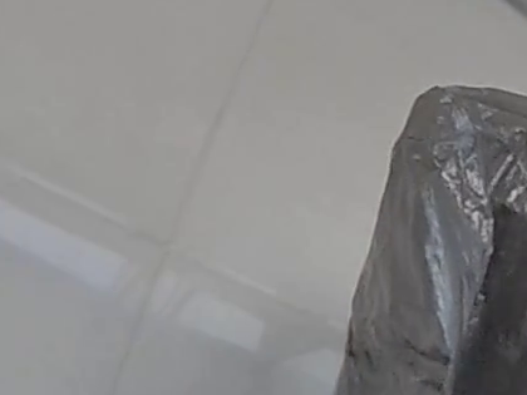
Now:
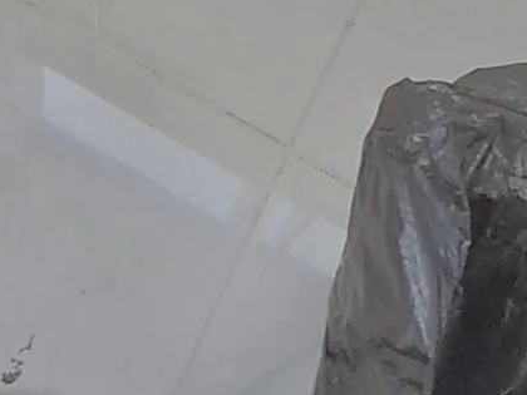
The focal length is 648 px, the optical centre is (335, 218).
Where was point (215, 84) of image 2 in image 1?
[87, 185]
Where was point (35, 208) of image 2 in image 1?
out of view
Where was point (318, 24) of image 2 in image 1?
[189, 115]
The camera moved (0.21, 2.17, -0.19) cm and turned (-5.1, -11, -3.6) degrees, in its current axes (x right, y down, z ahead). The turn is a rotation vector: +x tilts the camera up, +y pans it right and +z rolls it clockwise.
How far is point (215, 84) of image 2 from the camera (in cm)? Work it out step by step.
Match in image 1: (87, 185)
Lens distortion: too large to triangulate
Estimated depth ≈ 38.3 cm
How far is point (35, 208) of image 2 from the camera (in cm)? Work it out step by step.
Match in image 1: out of view, so can't triangulate
Estimated depth ≈ 32.2 cm
